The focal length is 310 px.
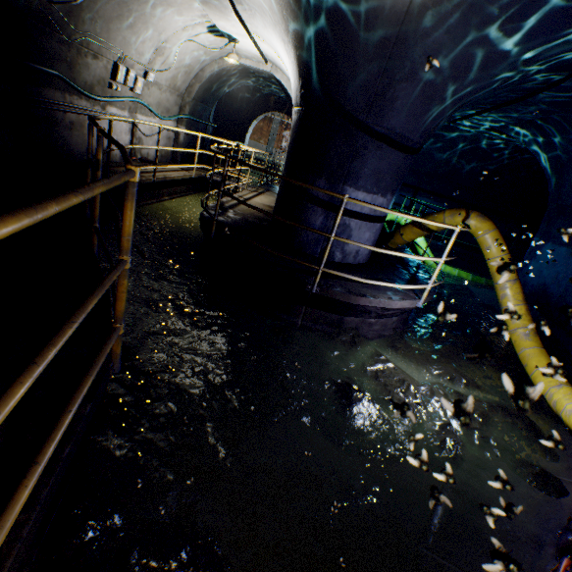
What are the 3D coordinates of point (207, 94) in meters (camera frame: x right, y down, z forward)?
(-3.03, -7.38, 11.98)

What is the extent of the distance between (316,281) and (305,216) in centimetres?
166

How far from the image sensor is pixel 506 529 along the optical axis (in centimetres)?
272

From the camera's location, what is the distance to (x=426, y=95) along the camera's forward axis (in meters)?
4.41

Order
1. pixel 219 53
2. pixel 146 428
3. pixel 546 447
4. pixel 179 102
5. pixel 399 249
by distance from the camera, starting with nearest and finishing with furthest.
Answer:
pixel 146 428
pixel 546 447
pixel 399 249
pixel 219 53
pixel 179 102

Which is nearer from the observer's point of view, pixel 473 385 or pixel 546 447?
pixel 546 447

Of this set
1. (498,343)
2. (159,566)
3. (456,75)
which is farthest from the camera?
(498,343)

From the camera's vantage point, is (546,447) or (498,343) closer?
(546,447)

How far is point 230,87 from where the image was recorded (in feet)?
42.4

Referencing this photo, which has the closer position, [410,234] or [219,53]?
[410,234]

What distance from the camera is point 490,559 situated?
2.45 m

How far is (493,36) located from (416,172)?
364 inches

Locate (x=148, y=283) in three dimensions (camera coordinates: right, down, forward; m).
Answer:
(-2.23, -0.05, 5.10)

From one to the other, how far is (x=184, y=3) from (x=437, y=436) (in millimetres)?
9241

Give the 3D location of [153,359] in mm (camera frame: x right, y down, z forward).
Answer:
(-1510, 836, 3591)

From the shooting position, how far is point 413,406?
372 centimetres

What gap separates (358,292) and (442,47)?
128 inches

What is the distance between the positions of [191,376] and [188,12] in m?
8.17

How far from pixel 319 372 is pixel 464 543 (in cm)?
205

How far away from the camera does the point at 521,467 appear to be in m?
3.40

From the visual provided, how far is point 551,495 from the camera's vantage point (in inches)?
123

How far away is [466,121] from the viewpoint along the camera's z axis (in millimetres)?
9161

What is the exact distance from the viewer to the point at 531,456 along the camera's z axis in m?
3.66
